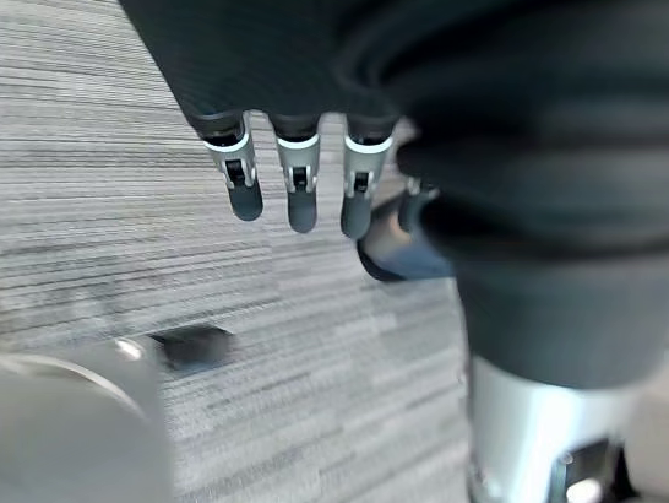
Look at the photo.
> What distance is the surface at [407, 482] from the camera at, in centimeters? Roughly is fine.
That's 71 cm.
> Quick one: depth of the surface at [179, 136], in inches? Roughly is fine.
Its depth is about 24 in.
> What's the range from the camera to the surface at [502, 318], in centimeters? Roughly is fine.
Depth: 7 cm.
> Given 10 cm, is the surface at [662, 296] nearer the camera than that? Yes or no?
yes
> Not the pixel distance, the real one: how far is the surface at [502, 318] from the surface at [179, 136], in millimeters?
I'd say 622 mm.
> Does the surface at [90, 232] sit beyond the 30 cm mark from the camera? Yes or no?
yes
